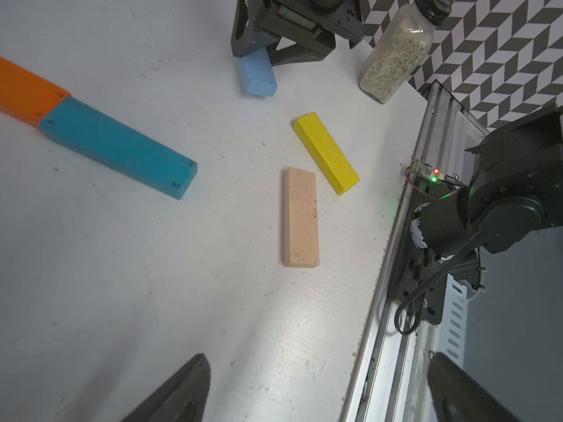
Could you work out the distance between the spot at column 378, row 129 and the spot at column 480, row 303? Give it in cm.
25.3

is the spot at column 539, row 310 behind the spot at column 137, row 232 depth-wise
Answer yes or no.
Yes.

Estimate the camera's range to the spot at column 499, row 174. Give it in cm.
15.2

